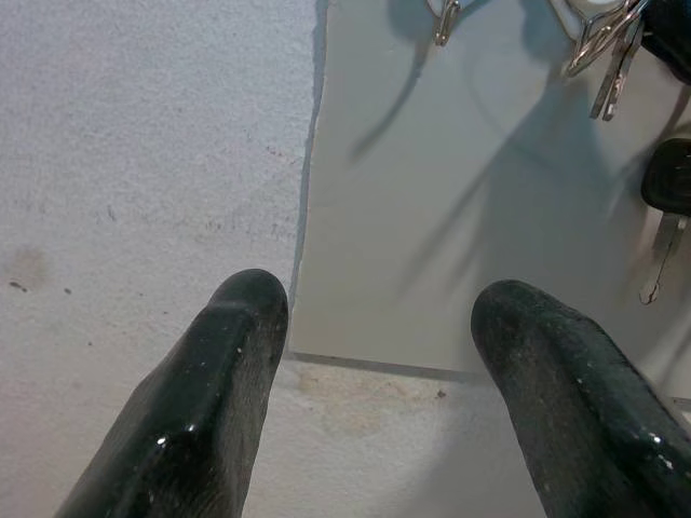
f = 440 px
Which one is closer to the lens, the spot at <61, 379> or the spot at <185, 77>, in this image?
spot at <185, 77>
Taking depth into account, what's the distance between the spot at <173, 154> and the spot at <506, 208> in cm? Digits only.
16.6
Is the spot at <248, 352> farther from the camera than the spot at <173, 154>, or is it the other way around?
spot at <173, 154>
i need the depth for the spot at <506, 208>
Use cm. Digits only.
22.1
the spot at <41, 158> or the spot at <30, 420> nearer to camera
spot at <41, 158>
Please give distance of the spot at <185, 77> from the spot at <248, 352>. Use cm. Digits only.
17.3
